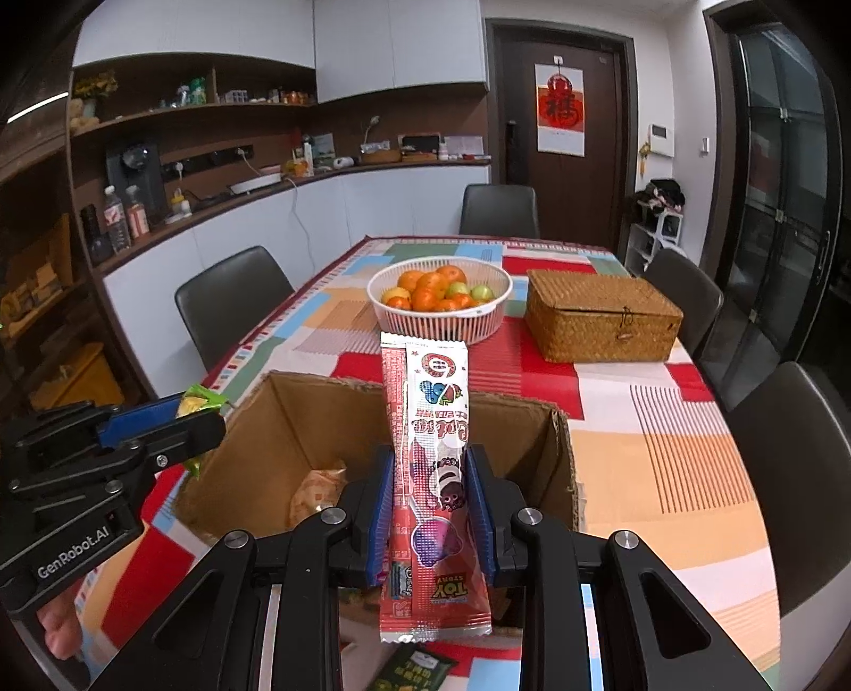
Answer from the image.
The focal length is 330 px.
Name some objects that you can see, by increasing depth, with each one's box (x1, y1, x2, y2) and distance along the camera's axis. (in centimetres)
cardboard box: [174, 372, 578, 541]; 28.1 cm
brown wicker box: [525, 269, 682, 363]; 43.1 cm
white plastic fruit basket: [366, 256, 513, 346]; 49.8 cm
orange fruit: [434, 299, 458, 312]; 50.2 cm
black chair: [644, 248, 723, 359]; 50.4 cm
orange fruit: [411, 288, 439, 312]; 50.7 cm
green fruit: [470, 284, 495, 302]; 57.7 cm
orange fruit: [416, 272, 449, 300]; 57.8 cm
orange fruit: [397, 269, 424, 293]; 61.9 cm
orange fruit: [437, 264, 467, 283]; 62.9 cm
black chair: [175, 246, 294, 370]; 75.5 cm
black chair: [460, 184, 540, 239]; 146.0 cm

